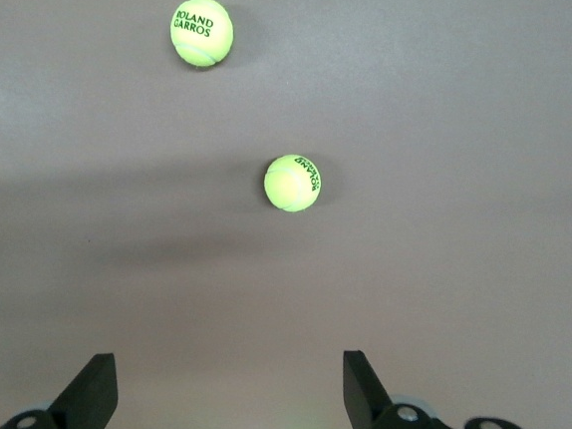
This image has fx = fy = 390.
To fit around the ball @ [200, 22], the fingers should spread 6.4 cm.
